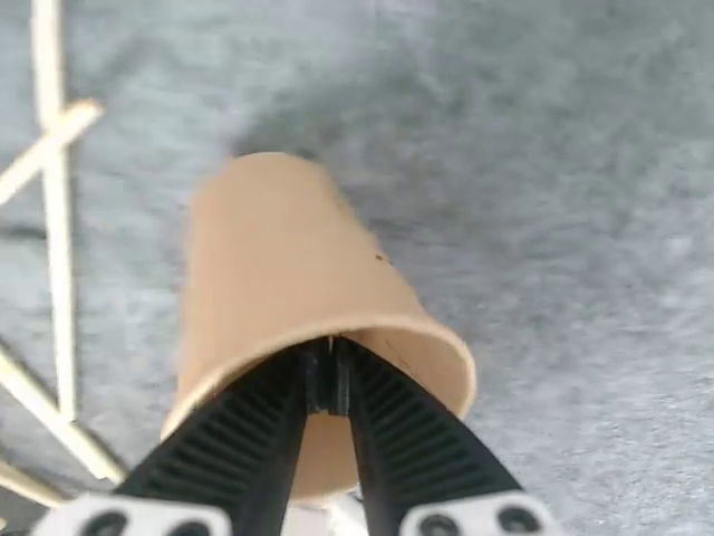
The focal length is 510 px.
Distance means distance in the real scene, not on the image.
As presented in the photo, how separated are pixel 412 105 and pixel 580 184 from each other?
66 millimetres

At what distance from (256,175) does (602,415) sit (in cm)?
19.0

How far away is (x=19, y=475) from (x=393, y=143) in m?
0.28

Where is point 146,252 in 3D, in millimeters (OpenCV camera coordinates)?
(-82, -4, 202)

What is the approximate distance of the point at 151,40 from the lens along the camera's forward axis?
162 millimetres

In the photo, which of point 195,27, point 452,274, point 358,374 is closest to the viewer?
point 358,374

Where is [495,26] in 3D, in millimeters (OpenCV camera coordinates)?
(43, -71, 154)

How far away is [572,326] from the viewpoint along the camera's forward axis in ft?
0.69

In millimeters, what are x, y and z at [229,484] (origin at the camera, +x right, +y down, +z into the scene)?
(-20, 37, 84)

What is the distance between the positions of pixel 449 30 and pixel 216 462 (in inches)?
5.34

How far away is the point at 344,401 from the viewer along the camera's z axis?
4.69 inches

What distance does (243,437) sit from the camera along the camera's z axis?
0.10 metres

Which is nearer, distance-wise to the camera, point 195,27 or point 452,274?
point 195,27

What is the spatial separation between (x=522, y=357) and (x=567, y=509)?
112mm

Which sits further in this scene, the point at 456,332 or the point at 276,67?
the point at 456,332

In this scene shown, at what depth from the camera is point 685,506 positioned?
265 millimetres

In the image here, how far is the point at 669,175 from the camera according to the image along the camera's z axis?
0.17 meters

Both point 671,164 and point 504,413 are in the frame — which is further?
point 504,413

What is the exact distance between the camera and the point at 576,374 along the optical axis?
0.22 m

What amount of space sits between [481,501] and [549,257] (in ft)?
0.45

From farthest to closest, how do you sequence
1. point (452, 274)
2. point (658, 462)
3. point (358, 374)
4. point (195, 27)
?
1. point (658, 462)
2. point (452, 274)
3. point (195, 27)
4. point (358, 374)

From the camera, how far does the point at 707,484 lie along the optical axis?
25.6 cm

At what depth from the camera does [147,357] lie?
231 mm
